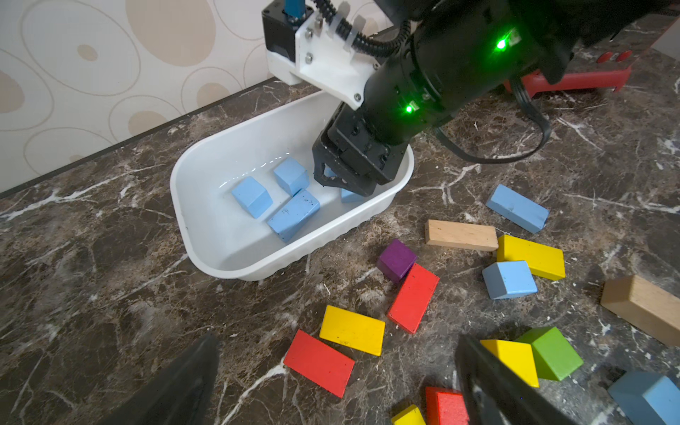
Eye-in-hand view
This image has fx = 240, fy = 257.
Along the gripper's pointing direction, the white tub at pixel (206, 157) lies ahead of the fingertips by 21.4 cm.
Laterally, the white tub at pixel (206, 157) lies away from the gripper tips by 15.4 cm left.
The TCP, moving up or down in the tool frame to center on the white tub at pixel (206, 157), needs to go 1.5 cm up.
